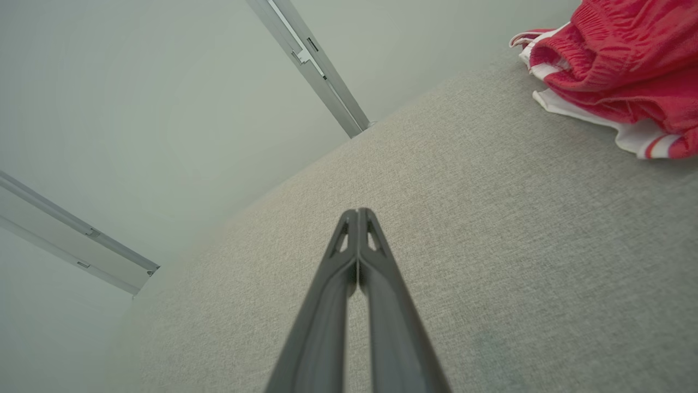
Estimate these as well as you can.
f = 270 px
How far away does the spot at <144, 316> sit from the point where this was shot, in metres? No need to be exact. 0.44 metres
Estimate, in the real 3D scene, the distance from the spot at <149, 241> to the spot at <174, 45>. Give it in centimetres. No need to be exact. 68 centimetres
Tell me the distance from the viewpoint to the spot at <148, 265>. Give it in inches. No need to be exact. 39 inches
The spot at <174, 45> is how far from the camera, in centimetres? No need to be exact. 58 centimetres
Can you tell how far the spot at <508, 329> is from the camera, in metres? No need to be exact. 0.15 metres
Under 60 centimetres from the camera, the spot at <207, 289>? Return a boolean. true
